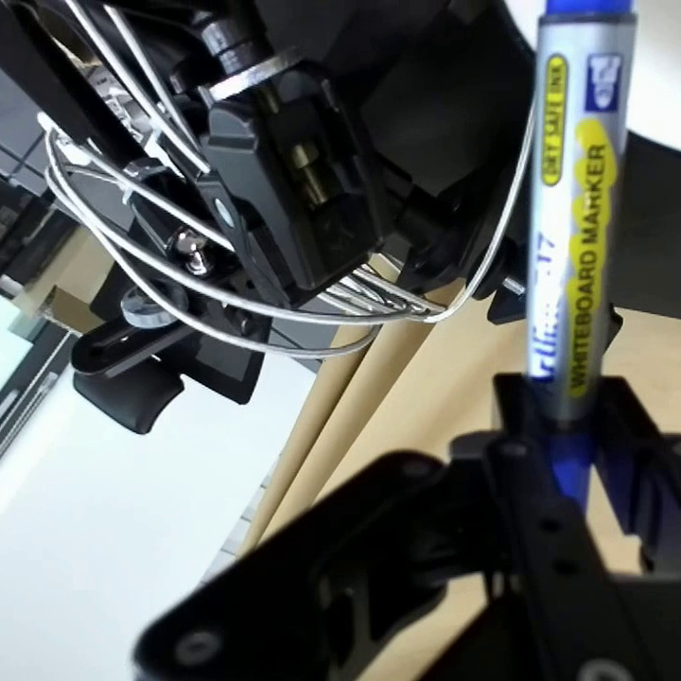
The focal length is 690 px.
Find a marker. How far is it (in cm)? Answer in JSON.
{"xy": [584, 36], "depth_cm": 11.9}
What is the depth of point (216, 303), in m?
0.383
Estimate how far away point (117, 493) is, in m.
2.926
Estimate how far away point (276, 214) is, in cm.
24.9
